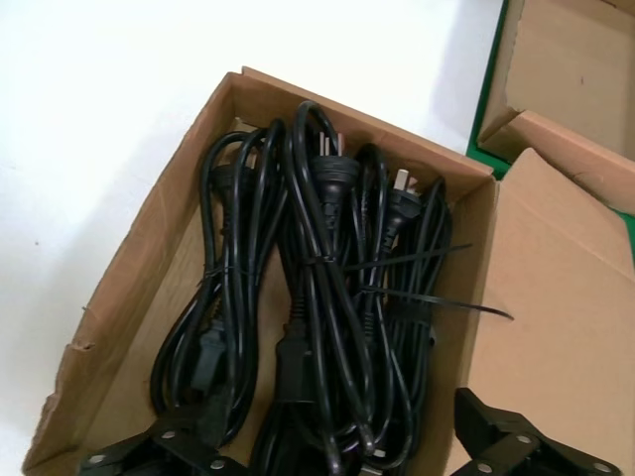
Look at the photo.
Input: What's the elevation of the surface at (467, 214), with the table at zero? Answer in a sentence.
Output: Measured up from the table, the surface at (467, 214) is at 29 millimeters.
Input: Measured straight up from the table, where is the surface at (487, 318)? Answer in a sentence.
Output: The surface at (487, 318) is 43 millimeters above the table.
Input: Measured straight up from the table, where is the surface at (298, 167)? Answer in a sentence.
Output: The surface at (298, 167) is 65 millimeters above the table.
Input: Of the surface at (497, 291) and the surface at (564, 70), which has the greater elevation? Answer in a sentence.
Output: The one that's higher is the surface at (497, 291).
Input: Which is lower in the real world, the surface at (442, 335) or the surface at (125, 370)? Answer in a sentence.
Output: Of the surface at (442, 335) and the surface at (125, 370), the surface at (125, 370) is lower.
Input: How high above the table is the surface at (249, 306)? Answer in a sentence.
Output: Measured up from the table, the surface at (249, 306) is at 31 millimeters.
